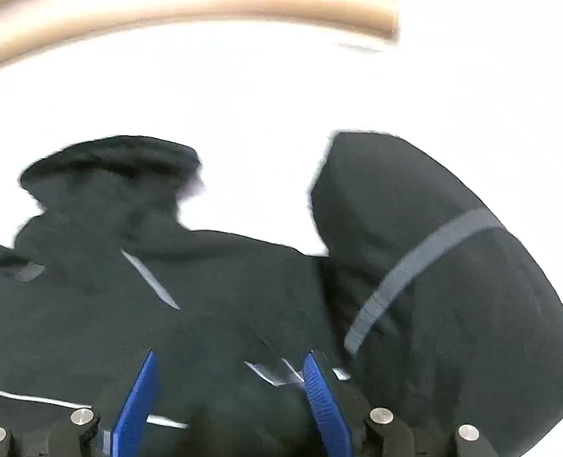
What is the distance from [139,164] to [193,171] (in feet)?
0.213

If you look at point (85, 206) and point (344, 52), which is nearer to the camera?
point (85, 206)

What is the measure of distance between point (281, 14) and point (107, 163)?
60.8 cm

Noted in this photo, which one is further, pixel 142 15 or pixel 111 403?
pixel 142 15

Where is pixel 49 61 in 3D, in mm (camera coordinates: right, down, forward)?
(-576, -483, 580)

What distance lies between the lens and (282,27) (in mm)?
683

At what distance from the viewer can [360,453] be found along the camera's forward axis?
61mm

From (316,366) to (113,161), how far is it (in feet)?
1.126

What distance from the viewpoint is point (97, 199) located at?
11.41 inches

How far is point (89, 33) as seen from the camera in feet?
1.889

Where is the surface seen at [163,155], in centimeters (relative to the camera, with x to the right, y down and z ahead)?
(-13.6, -9.0, 34.8)

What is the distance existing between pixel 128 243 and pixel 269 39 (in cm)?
67.8

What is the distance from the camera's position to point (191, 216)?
1.217 feet

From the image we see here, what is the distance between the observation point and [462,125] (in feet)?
1.586

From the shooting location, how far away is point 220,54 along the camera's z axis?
0.698m

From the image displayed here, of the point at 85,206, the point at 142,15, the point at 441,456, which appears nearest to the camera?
the point at 441,456

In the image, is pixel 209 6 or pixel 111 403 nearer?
pixel 111 403

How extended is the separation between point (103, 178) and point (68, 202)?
0.054 m

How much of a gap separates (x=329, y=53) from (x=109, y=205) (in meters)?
0.709

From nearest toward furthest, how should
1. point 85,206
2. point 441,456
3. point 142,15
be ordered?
point 441,456
point 85,206
point 142,15

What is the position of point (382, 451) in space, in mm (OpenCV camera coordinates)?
(27, 51, 58)

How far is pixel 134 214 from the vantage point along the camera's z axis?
0.277 meters

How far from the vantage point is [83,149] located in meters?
0.334
